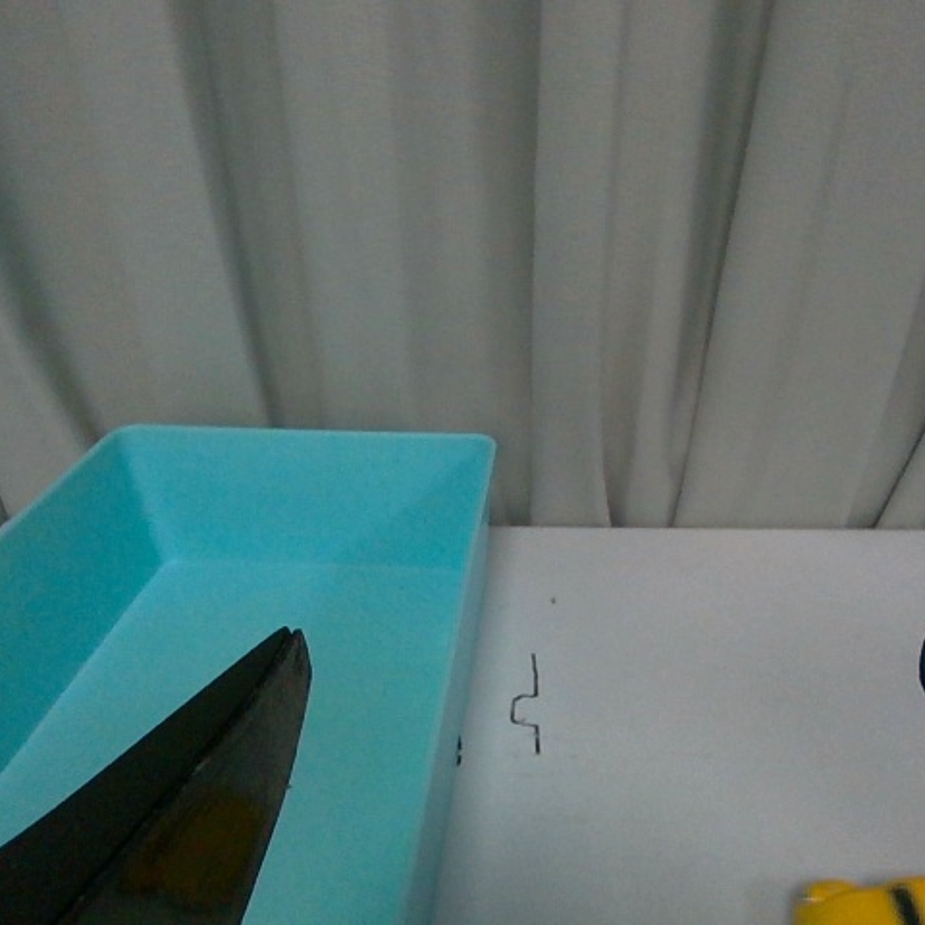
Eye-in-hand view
| pixel of the blue bin | (x=303, y=442) |
